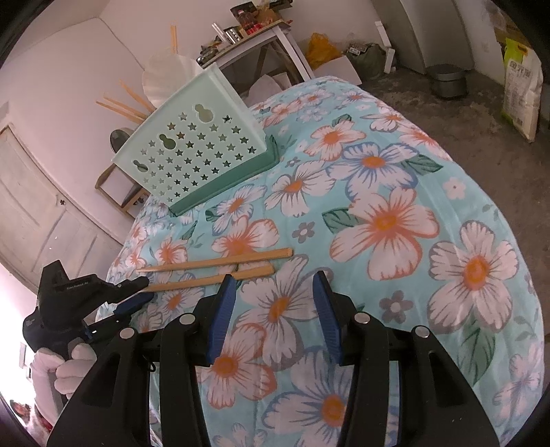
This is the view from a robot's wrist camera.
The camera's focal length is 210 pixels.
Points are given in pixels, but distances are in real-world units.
The distance of pixel (376, 181) from pixel (179, 173) is about 23.1 cm.
The distance of pixel (367, 230) from pixel (386, 132) is about 11.2 cm.
The distance of pixel (316, 261) from pixel (172, 219) is about 24.1 cm.
The picture puts pixel (316, 261) at a depth of 13.7 cm.
The camera sees pixel (376, 181) at a depth of 14.3 cm.
